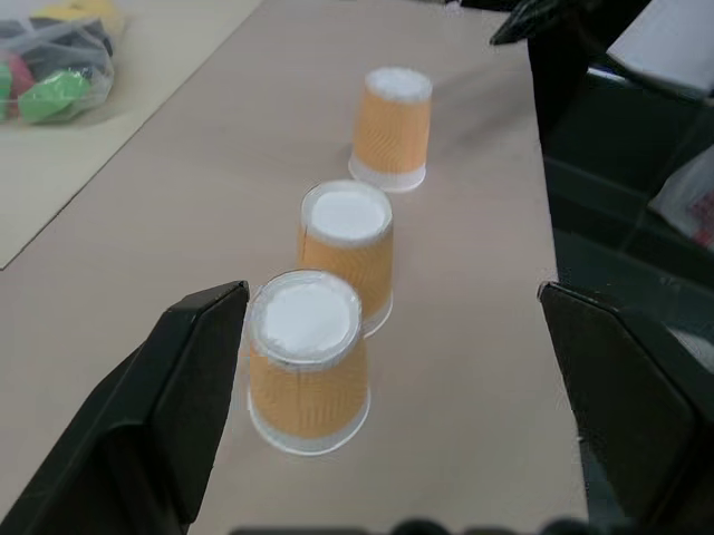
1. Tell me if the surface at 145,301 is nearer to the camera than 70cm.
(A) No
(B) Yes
(B) Yes
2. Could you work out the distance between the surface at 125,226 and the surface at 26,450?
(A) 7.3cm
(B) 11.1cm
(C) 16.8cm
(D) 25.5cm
(C) 16.8cm
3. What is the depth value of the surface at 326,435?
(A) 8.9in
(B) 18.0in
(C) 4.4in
(A) 8.9in
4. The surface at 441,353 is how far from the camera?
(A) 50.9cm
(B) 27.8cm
(B) 27.8cm
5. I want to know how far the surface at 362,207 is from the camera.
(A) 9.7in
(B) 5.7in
(A) 9.7in
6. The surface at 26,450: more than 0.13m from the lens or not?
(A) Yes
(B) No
(A) Yes
